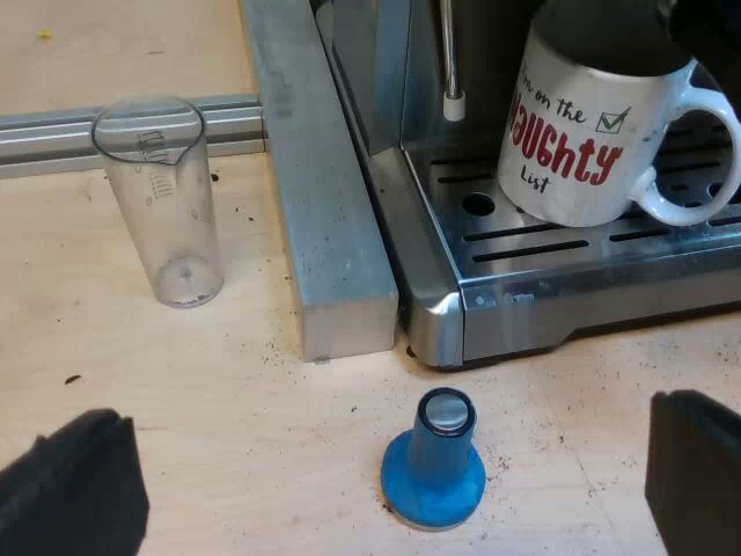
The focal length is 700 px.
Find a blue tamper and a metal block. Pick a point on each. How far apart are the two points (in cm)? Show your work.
Blue tamper: at (437, 463), depth ≈ 30.5 cm
Metal block: at (313, 185), depth ≈ 40.1 cm
Offset across the image ≈ 14.9 cm
Depth offset = 40.1 - 30.5 = 9.6 cm
Straight-line distance = √(offset across the image² + depth offset²) = √(14.9² + 9.6²) = 17.7 cm
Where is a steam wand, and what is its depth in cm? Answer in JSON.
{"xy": [452, 70], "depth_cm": 38.3}
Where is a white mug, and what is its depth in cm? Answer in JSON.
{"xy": [602, 145], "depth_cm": 34.2}
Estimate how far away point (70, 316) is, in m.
0.40
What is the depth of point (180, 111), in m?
0.36
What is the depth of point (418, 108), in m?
0.41
